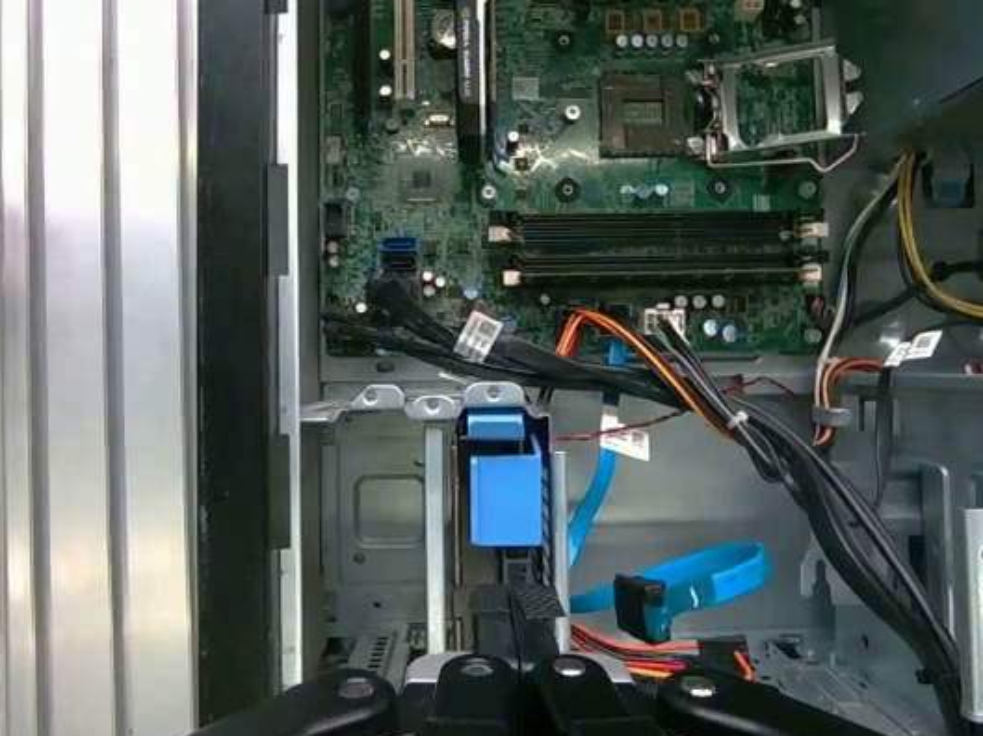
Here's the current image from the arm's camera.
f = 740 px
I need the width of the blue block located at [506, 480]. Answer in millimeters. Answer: Roughly 21mm.
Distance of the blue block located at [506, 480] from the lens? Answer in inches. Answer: Roughly 8.5in.
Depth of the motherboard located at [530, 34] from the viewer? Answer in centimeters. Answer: Roughly 36.6cm.
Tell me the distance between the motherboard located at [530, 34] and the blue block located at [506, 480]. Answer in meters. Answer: Roughly 0.244m.
